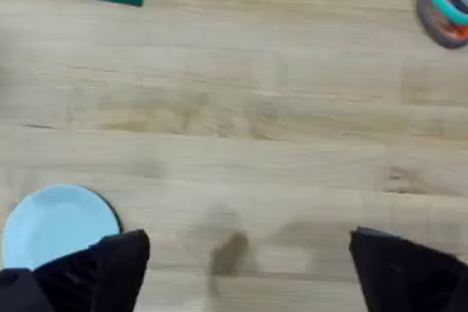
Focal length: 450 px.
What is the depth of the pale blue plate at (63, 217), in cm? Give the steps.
True span ≈ 10.8 cm
Opposite edges: (2, 243), (105, 201)
Apparent span = √((105 − 2)² + (243 − 201)²) = 111 px
Distance from the camera = focal length × true span / apparent span = 450 × 10.8 / 111 = 43.8 cm
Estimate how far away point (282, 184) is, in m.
0.44
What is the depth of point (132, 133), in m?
0.45
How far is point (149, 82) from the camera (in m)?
0.46
